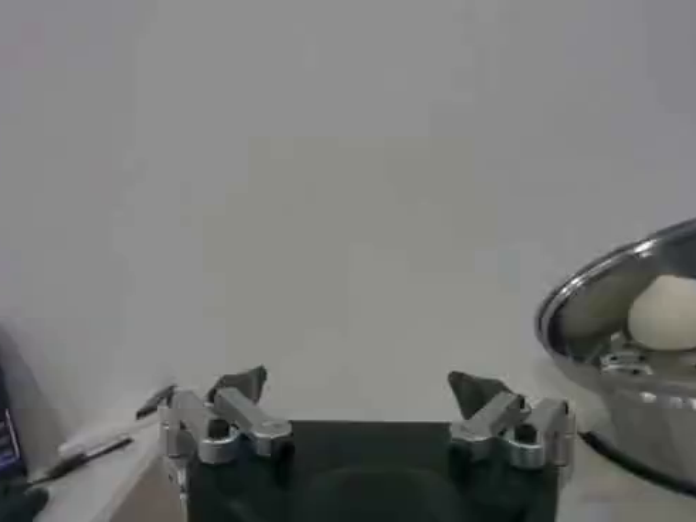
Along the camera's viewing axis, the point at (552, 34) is 61.6 cm out.
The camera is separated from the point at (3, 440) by 70.9 cm.
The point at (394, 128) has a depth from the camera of 66.7 cm.
